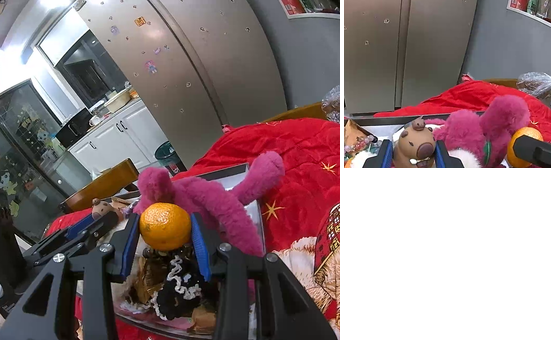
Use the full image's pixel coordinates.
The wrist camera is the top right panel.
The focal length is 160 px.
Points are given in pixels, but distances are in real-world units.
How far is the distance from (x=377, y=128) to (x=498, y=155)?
0.518ft

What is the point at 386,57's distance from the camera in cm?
95.9

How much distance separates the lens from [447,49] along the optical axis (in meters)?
1.111

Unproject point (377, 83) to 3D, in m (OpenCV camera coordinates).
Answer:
(-0.482, -0.011, 1.028)

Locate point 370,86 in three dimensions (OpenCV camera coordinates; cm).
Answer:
(-53.3, 0.9, 102.0)

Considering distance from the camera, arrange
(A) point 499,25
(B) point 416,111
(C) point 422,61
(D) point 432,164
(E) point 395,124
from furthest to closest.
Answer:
(C) point 422,61 > (A) point 499,25 > (B) point 416,111 > (E) point 395,124 > (D) point 432,164

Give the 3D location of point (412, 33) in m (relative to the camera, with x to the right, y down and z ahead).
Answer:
(-0.205, -0.317, 0.943)

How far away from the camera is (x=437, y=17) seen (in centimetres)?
95.2

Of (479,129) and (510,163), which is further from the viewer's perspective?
(479,129)

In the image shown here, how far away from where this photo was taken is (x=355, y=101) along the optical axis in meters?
1.029

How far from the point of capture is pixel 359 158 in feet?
0.361

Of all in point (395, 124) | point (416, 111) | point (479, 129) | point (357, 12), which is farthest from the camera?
point (357, 12)

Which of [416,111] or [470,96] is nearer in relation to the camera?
[416,111]

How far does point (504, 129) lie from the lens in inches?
5.72

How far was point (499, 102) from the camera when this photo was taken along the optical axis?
14.5 centimetres

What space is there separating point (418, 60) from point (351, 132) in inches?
36.84

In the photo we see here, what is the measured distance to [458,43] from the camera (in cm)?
112.1

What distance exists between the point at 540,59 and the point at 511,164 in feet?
2.526

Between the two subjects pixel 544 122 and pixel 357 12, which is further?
pixel 357 12

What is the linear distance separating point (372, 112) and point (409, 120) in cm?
109.4

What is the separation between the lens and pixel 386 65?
988mm

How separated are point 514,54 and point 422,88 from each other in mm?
711

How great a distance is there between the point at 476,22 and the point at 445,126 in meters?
1.106
